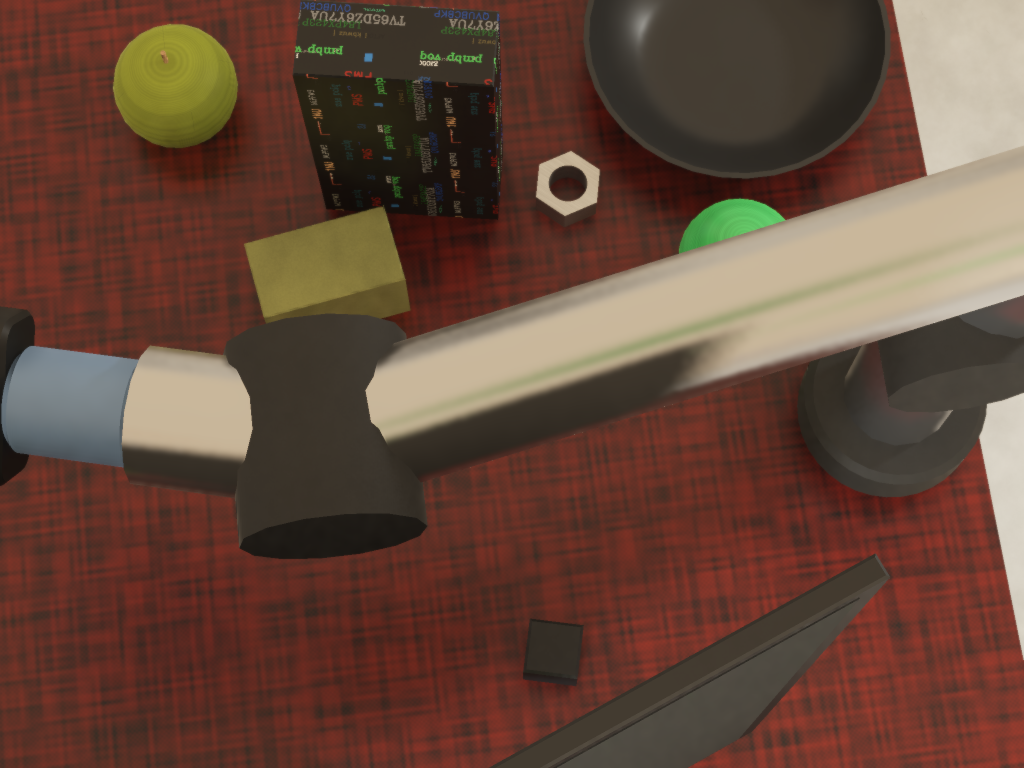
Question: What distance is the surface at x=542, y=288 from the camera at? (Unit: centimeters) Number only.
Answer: 106.7

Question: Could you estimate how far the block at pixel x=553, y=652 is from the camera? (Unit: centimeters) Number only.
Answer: 98.5

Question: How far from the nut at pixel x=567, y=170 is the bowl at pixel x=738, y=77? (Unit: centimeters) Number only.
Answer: 10.9

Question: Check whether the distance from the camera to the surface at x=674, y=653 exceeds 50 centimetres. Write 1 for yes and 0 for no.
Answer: 1

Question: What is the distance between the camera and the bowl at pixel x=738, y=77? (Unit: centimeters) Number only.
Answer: 109.7

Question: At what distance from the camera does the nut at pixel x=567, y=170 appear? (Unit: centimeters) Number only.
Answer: 107.6

